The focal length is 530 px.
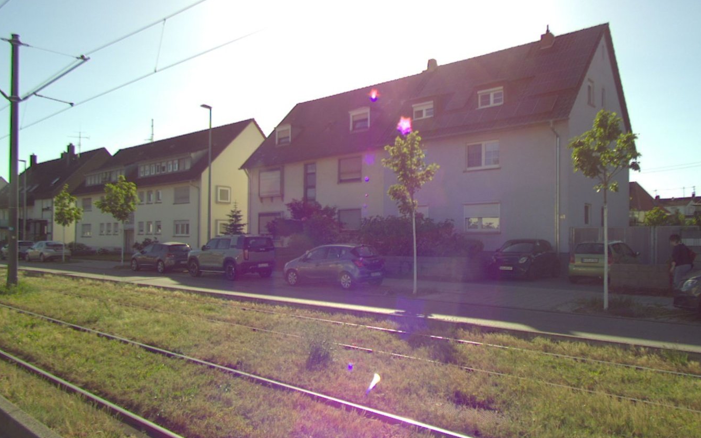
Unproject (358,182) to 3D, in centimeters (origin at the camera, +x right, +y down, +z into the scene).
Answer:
(46, -200, 2979)

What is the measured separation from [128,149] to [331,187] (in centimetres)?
3702

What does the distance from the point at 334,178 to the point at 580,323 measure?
22421 millimetres

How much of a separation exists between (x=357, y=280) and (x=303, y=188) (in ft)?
55.0

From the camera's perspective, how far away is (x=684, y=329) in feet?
29.7

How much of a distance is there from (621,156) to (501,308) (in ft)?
14.0

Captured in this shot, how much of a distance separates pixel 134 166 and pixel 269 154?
2154 centimetres

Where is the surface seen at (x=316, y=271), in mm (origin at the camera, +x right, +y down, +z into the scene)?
(-1160, 1721, 17822)

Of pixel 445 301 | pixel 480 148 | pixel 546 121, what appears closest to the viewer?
pixel 445 301

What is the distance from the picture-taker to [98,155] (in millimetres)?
64896

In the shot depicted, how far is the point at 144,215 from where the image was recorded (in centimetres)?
4668

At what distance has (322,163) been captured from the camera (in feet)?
105

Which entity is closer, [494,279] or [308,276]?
[308,276]

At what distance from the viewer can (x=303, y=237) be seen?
23859 millimetres

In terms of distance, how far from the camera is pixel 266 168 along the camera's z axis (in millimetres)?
35200

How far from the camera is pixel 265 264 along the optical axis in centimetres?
2104

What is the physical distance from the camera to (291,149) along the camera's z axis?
3432 centimetres

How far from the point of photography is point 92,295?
46.5 ft

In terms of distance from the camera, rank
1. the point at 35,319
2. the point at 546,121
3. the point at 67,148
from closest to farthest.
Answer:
the point at 35,319
the point at 546,121
the point at 67,148

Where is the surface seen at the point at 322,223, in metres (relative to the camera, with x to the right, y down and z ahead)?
(-1.31, 0.20, 24.60)

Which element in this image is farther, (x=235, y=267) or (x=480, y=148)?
(x=480, y=148)

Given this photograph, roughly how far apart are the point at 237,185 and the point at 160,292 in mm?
29411

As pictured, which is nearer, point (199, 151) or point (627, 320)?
point (627, 320)
